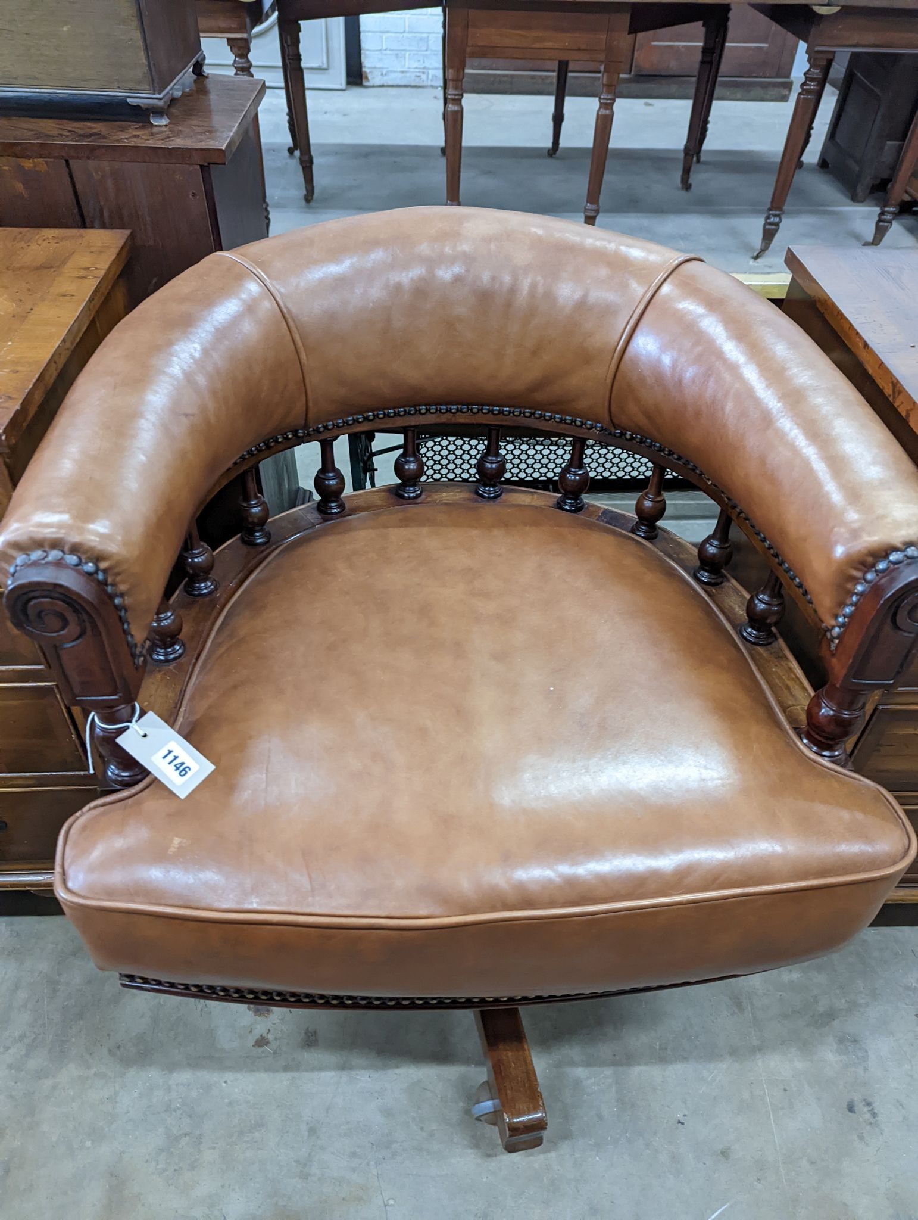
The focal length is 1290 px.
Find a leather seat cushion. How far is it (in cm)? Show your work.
Location: (478, 777)
Opposite edges: (63, 832), (880, 790)
Apparent span = sqrt((880 - 63)**2 + (832 - 790)**2) = 818 px
True span ~ 53.4 cm
Depth = focal length * true span / apparent span = 1290 * 53.4 / 818 = 84.2 cm
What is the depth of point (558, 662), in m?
0.909
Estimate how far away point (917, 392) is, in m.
0.936
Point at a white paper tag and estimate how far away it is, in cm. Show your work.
Location: (165, 754)
Opposite edges: (130, 725), (199, 782)
Apparent span = sqrt((199 - 130)**2 + (782 - 725)**2) = 89 px
True span ~ 5.8 cm
Depth = focal length * true span / apparent span = 1290 * 5.8 / 89 = 84.1 cm
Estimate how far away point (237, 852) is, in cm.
81.4
